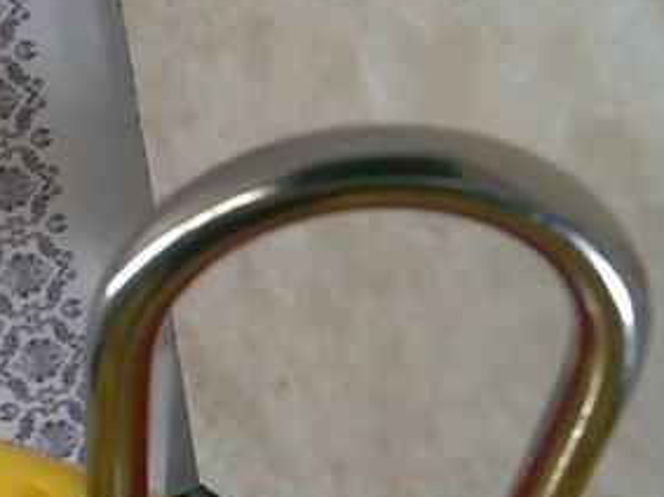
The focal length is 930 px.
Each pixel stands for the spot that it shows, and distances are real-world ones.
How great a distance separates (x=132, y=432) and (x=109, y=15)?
0.606 meters

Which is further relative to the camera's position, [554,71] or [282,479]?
[282,479]

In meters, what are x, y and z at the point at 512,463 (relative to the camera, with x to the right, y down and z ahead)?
(0.060, 0.073, 0.329)

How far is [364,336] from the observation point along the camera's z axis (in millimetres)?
391

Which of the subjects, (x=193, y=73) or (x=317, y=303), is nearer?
(x=317, y=303)

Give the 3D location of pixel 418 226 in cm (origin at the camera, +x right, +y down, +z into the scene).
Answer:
(3.1, -0.8, 34.5)

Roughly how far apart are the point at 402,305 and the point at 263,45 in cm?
13.5

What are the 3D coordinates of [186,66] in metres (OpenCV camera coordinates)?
(-0.078, -0.097, 0.485)

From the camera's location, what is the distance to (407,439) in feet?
1.247

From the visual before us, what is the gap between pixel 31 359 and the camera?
61.1 centimetres

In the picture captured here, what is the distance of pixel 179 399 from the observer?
653 mm

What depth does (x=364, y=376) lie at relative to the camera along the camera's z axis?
39.8 centimetres

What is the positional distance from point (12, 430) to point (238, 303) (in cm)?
22.5

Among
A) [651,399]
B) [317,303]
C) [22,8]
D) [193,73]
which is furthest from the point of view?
[22,8]

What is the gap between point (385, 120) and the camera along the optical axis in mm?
348

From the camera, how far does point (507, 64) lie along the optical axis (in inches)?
11.43

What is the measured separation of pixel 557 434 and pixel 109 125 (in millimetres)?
600

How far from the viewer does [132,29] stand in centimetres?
53.5

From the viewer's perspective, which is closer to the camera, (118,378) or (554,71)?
(118,378)

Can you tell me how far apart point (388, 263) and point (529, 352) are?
7.4 centimetres

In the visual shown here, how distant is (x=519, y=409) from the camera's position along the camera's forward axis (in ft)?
1.048

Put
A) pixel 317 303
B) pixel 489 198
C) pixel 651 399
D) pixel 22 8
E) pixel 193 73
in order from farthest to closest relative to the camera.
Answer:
1. pixel 22 8
2. pixel 193 73
3. pixel 317 303
4. pixel 651 399
5. pixel 489 198

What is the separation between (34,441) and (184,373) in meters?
0.130
